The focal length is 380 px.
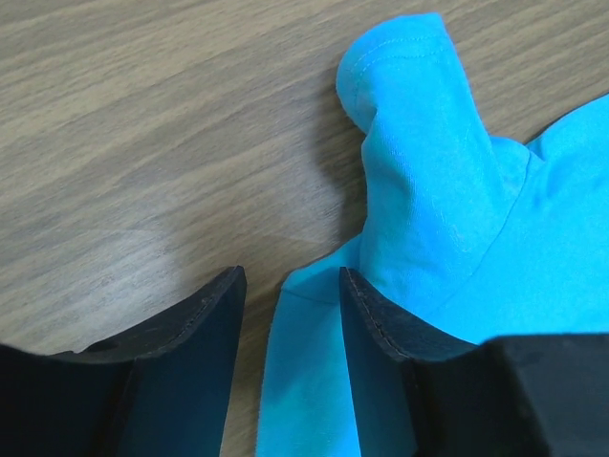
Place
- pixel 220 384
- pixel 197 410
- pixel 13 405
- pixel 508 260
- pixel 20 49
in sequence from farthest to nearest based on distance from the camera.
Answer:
1. pixel 508 260
2. pixel 20 49
3. pixel 220 384
4. pixel 197 410
5. pixel 13 405

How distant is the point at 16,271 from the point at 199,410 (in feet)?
0.331

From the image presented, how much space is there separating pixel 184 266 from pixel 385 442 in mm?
103

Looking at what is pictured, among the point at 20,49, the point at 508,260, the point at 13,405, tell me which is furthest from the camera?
the point at 508,260

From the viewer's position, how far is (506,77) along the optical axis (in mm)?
168

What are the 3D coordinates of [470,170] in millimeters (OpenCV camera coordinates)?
(60, -21, 134)

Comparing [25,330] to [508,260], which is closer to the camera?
[25,330]

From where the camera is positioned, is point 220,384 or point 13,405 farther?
point 220,384

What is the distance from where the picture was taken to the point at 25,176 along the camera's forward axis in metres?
0.137

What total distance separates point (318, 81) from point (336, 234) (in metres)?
0.063

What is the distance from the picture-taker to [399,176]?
12.0cm

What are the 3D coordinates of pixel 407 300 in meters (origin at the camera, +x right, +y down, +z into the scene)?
(0.040, 0.028, 0.144)

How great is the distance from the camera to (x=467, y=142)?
13.2 cm

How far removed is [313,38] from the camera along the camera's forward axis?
0.152 meters

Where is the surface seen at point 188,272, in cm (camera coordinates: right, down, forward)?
(-4.6, 1.8, 14.9)

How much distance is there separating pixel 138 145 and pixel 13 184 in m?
0.046

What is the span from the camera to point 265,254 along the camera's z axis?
0.154 metres

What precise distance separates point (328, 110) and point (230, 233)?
65mm

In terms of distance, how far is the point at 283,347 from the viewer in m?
0.154

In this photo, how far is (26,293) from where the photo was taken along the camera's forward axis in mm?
140

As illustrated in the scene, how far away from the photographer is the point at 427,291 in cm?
14.3
